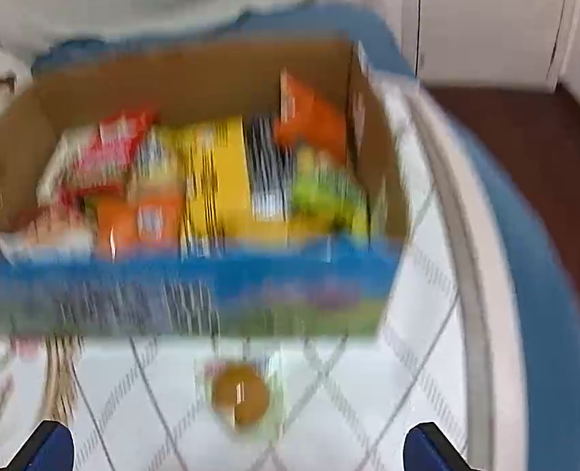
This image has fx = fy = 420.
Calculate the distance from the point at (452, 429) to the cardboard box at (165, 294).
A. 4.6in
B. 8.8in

B

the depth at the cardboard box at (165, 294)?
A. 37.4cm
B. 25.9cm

B

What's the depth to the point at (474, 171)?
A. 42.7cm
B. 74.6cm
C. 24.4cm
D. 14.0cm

A

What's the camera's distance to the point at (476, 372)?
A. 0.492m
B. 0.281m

B

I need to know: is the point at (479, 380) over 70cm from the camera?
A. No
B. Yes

A

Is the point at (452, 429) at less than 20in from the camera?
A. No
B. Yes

B

